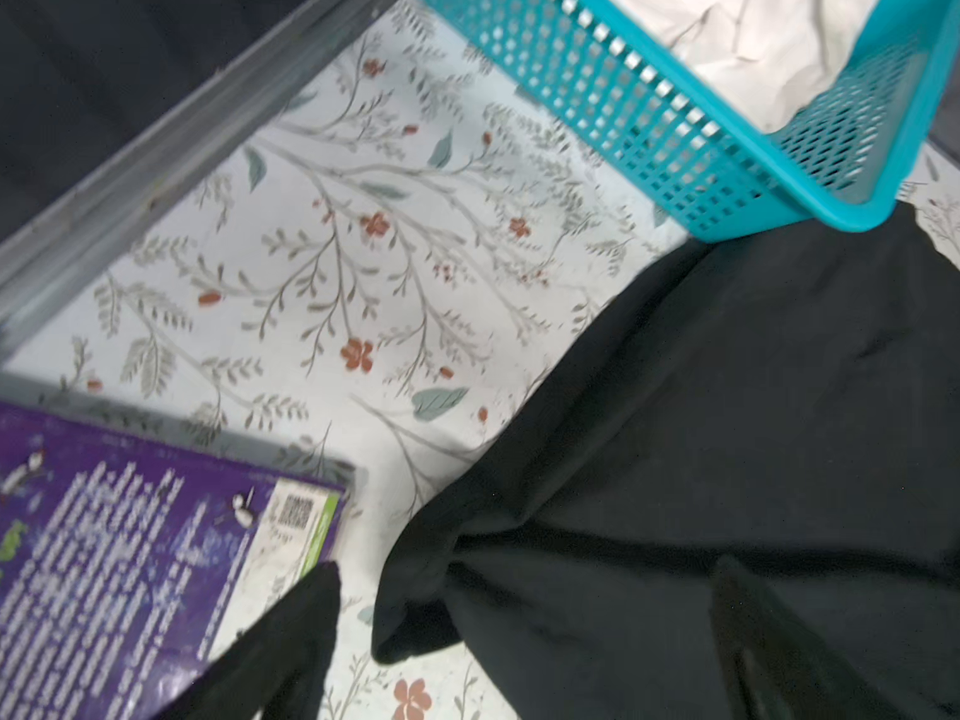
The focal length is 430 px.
If the turquoise basket located at x=735, y=180 were knocked straight sideways toward the farther of the photo's left and right edges, which edge would it head for, left or right? Answer: Left
In a 180-degree rotated copy of this photo, is the gripper to the right of the purple book located at x=109, y=550? Answer: No
